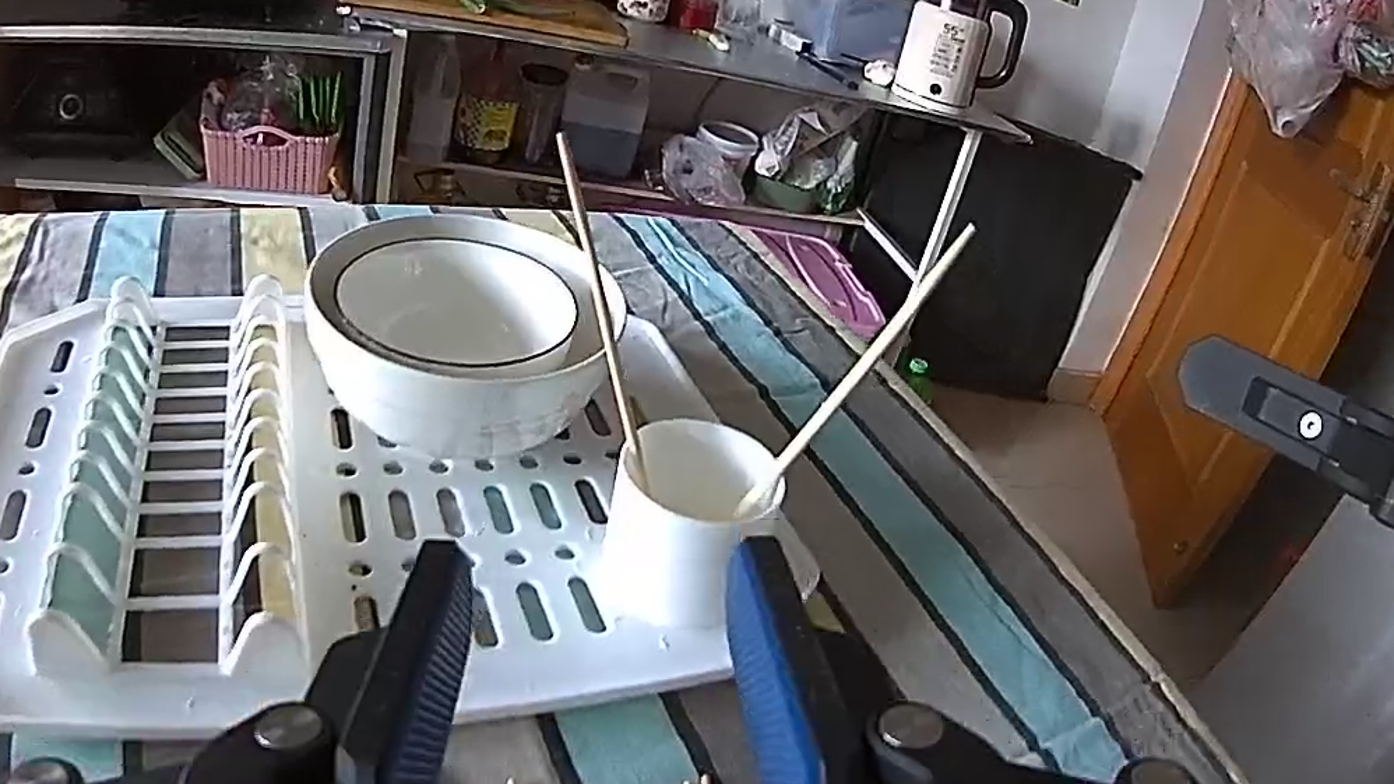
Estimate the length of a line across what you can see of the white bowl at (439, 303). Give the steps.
True span ≈ 11.9 cm
Edges: (334, 283), (574, 327)
Apparent span = √((574 − 334)² + (327 − 283)²) = 244 px
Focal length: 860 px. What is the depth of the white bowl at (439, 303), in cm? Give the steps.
Distance = focal length × true span ÷ apparent span = 860 × 11.9 ÷ 244 = 41.9 cm
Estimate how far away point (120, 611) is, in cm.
28.6
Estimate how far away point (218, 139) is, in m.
1.203
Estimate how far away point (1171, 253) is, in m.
1.830
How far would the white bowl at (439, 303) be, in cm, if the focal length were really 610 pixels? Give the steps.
Distance = focal length × true span ÷ apparent span = 610 × 11.9 ÷ 244 = 29.8 cm
